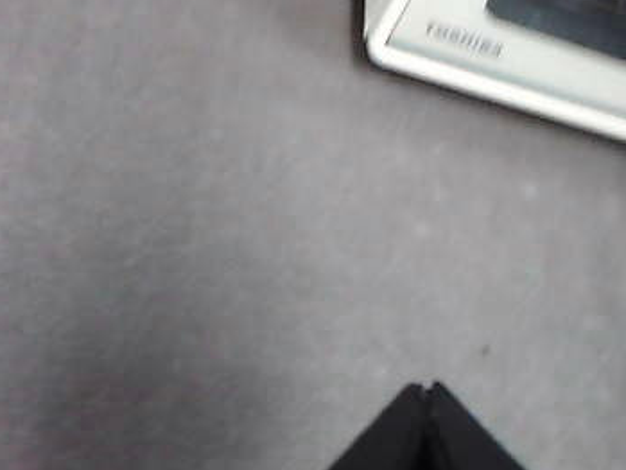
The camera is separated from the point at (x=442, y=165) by 42.0 centimetres.
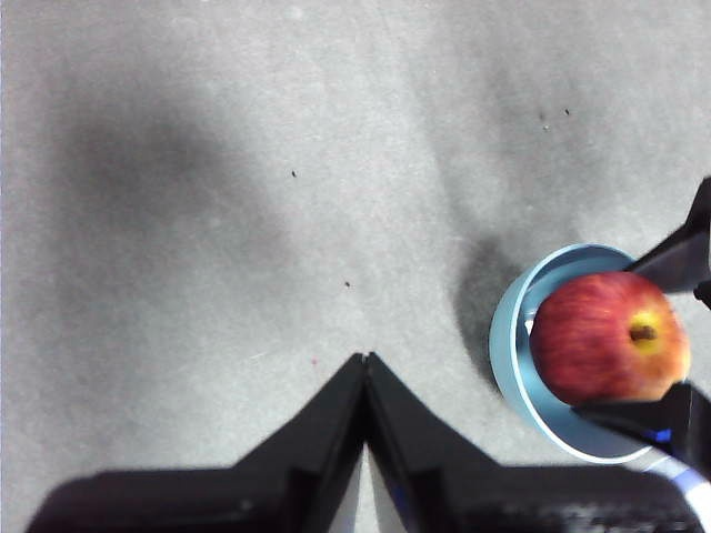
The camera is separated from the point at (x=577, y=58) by 39.0 centimetres.
